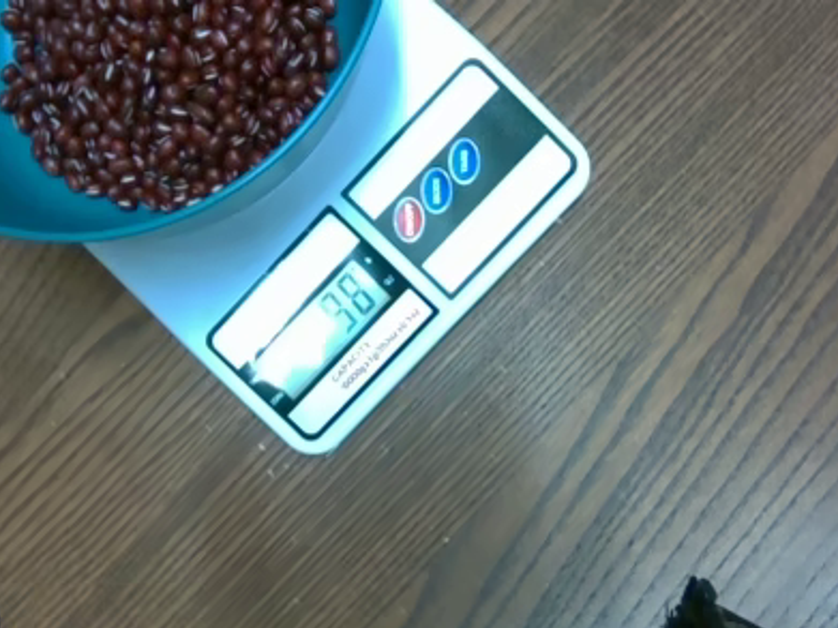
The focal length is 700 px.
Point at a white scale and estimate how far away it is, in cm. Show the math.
Pixel: (311, 288)
Opposite edges: (200, 358), (497, 60)
Span in pixels = √((497 - 200)² + (358 - 60)²) = 421 px
Physical span ≈ 15.1 cm
Distance from the camera = focal length × physical span / span in pixels = 700 × 15.1 / 421 = 25.1 cm
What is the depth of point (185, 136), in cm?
22.5
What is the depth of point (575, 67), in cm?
26.4
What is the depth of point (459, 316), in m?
0.25
